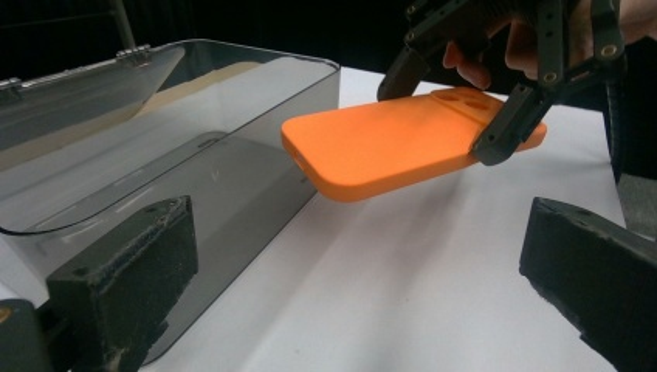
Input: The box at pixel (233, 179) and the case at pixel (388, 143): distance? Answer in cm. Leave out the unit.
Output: 8.6
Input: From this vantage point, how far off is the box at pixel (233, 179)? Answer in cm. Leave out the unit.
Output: 18.5
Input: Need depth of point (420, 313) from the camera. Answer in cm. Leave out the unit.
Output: 20.2
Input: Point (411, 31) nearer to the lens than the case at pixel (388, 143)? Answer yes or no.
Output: no
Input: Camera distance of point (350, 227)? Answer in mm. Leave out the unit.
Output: 261
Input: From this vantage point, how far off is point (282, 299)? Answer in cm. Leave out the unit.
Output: 20.8
